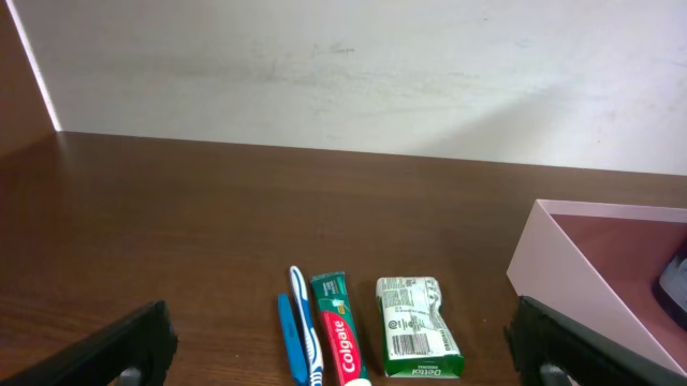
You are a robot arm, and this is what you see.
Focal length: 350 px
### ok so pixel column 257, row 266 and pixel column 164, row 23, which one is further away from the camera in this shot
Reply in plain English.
That would be pixel column 164, row 23.

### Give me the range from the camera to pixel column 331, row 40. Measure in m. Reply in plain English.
I'd estimate 0.546 meters.

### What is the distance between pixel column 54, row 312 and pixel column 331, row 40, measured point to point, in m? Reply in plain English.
About 0.482 meters.

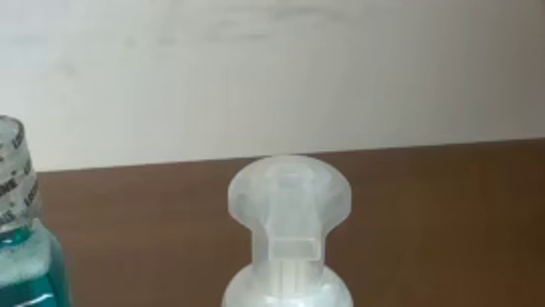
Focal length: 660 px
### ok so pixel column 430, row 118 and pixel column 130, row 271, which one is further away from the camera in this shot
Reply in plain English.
That would be pixel column 430, row 118.

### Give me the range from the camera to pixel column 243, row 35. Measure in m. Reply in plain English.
I'd estimate 0.590 meters.

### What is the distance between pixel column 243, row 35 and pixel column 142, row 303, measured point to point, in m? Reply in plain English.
About 0.274 meters.

